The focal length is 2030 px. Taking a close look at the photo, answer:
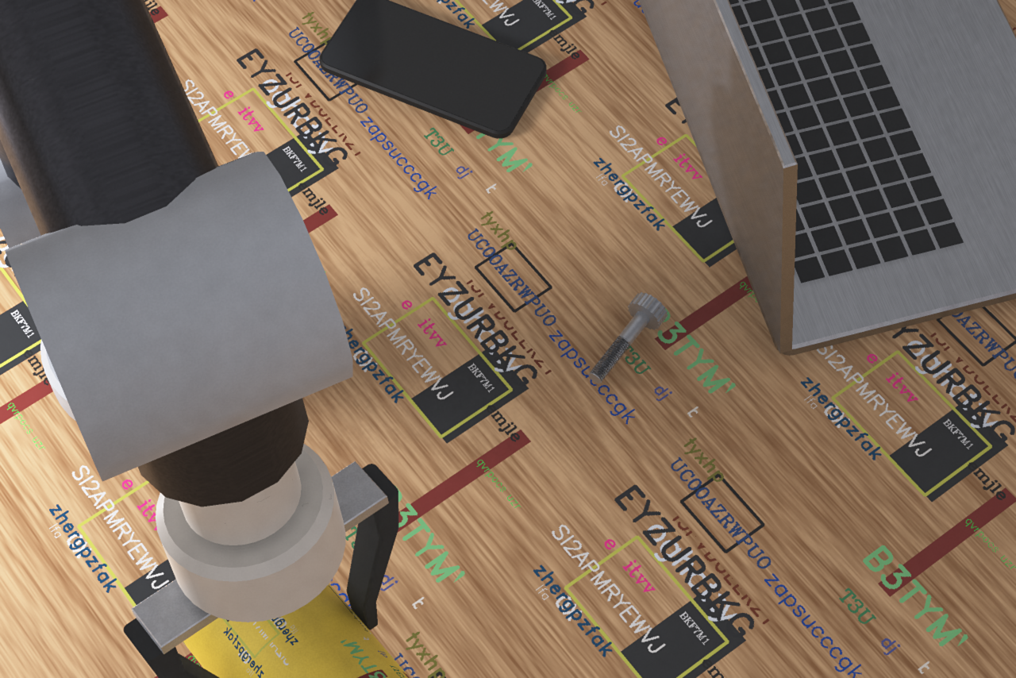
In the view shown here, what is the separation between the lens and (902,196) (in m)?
1.33

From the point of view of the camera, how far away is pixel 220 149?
137.3 cm

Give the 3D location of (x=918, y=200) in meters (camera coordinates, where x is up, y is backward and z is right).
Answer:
(0.091, -1.329, 0.269)

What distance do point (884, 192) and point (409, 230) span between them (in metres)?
0.31

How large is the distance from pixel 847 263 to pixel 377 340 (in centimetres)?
30.6

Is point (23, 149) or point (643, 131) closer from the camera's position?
point (23, 149)

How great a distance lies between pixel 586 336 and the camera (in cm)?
129.7

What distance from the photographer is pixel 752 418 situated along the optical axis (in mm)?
1266

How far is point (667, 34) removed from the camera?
1345 millimetres

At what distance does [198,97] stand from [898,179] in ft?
1.57

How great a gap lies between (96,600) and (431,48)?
1.474ft

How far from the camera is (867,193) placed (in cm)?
133.2

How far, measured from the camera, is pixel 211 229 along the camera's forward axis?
0.67m

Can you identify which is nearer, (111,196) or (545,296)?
(111,196)

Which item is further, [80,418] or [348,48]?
[348,48]

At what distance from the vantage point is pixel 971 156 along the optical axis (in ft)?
4.42

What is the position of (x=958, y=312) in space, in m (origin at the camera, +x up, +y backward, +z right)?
(0.017, -1.297, 0.288)
